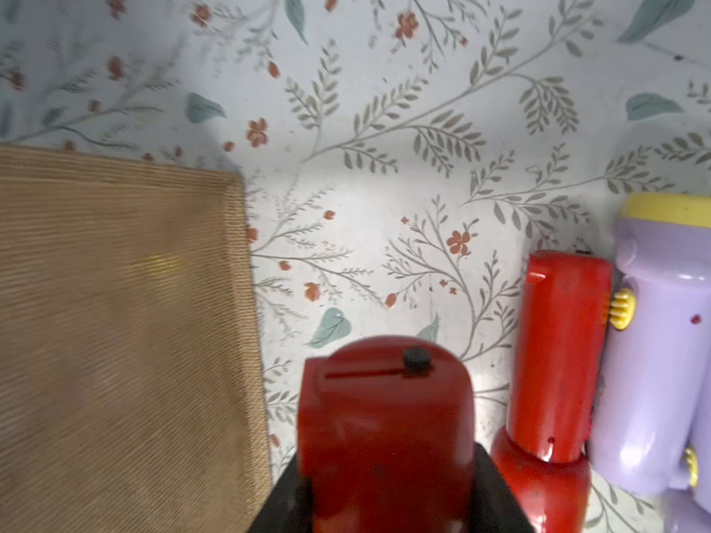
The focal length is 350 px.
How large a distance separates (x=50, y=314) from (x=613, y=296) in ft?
0.775

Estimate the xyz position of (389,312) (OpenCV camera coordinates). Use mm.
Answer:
(21, 26, 209)

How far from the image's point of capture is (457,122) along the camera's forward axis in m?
0.183

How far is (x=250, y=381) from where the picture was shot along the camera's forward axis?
25.0 cm

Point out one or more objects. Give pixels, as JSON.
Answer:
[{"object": "red flashlight", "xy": [385, 434]}]

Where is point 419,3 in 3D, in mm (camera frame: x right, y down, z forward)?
(35, -131, 184)

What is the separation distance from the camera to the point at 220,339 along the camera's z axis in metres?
0.231

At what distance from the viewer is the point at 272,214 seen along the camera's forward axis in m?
0.234

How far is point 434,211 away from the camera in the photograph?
19.2 cm

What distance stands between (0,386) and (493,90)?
22.9 cm

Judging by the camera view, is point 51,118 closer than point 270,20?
No

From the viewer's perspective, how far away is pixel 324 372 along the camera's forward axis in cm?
7.9

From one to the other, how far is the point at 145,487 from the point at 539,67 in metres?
0.269

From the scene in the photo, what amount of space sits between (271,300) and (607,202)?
0.667 ft

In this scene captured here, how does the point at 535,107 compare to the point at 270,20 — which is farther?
the point at 270,20

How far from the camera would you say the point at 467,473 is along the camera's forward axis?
0.236ft

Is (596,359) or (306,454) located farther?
(596,359)

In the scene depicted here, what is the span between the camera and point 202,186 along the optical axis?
0.217 m
